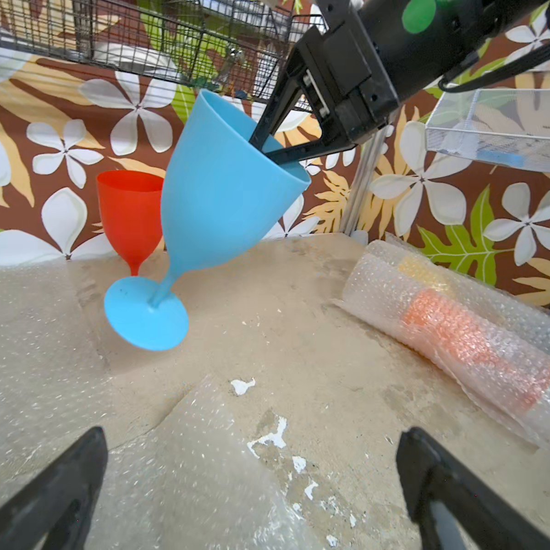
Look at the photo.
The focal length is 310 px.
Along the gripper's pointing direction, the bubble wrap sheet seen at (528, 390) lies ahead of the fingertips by 20.4 centimetres.
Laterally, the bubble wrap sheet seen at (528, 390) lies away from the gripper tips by 32.4 centimetres to the right.
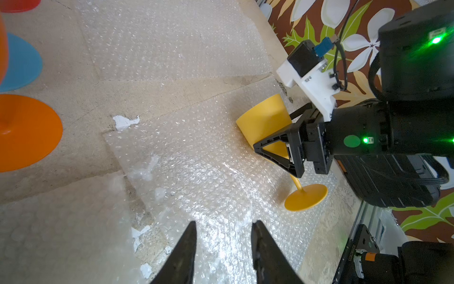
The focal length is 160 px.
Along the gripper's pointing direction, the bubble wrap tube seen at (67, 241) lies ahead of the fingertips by 2.8 centimetres.
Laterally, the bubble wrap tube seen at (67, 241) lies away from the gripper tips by 14.5 centimetres to the left.
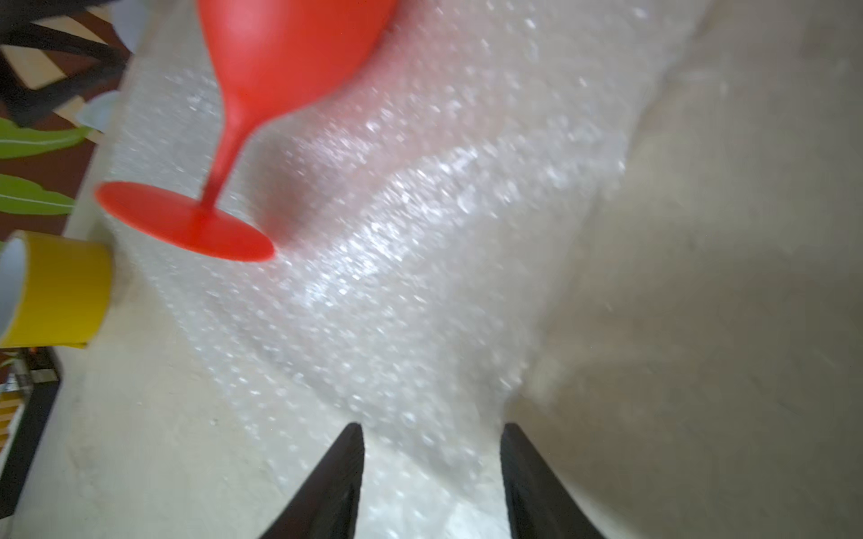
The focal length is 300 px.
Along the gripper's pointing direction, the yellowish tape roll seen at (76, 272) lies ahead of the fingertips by 15.9 centimetres.
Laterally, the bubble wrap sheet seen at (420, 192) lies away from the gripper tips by 0.5 centimetres to the left.
